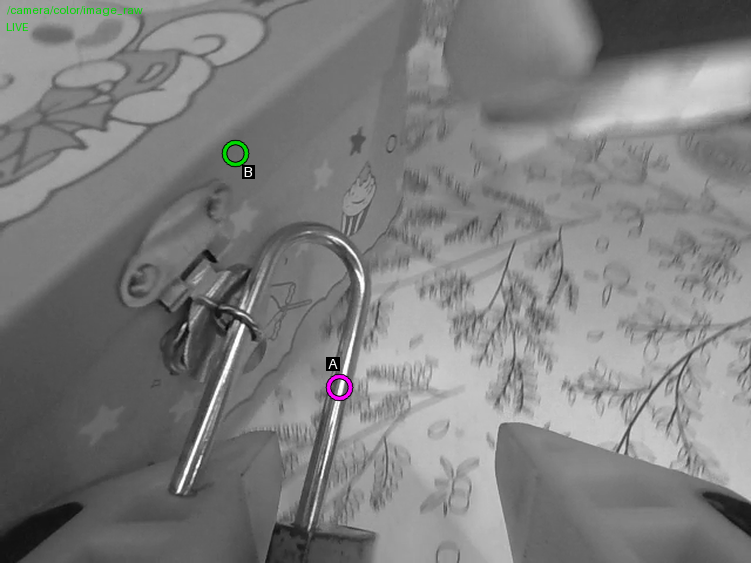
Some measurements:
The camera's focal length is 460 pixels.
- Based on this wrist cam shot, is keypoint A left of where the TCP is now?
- Yes
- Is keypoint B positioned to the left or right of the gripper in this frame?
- Left
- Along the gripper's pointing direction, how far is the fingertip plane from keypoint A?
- ~0.009 m
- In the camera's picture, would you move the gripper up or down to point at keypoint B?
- Up
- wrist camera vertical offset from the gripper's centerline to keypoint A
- 0.009 m up
